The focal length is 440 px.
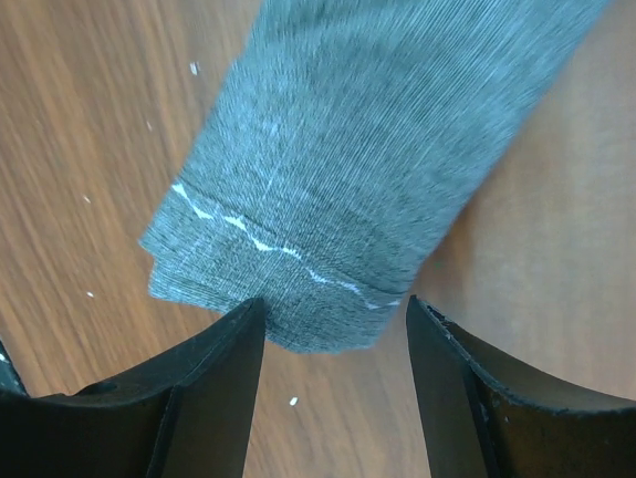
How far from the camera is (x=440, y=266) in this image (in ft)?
0.55

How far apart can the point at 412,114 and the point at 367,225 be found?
0.04 metres

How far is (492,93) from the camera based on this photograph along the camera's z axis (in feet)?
0.40

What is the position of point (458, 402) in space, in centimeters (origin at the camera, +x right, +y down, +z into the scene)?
(2.9, 3.3, 8.6)

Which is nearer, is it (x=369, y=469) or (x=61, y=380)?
(x=369, y=469)

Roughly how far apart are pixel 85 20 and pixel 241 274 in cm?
11.4

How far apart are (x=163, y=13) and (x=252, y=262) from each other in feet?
0.32

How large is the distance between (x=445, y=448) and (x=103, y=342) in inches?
7.42

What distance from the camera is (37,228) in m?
0.21

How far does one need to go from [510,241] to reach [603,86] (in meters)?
0.06

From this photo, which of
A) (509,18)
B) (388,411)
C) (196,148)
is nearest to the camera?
(509,18)

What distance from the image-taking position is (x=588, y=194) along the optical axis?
145mm

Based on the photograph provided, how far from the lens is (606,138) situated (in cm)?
13.9

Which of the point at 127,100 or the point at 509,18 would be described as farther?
the point at 127,100

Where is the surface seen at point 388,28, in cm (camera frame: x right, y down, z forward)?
(1.9, -5.8, 12.0)

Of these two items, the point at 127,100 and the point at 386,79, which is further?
the point at 127,100

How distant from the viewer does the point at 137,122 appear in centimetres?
17.8

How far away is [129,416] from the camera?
0.06 metres

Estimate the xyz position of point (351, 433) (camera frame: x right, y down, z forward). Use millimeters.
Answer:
(16, 94, 206)

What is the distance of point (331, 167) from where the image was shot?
0.446 ft

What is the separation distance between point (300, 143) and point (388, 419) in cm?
13.6

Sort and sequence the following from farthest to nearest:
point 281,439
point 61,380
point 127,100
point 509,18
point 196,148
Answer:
point 61,380
point 281,439
point 127,100
point 196,148
point 509,18

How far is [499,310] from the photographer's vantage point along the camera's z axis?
0.17 metres
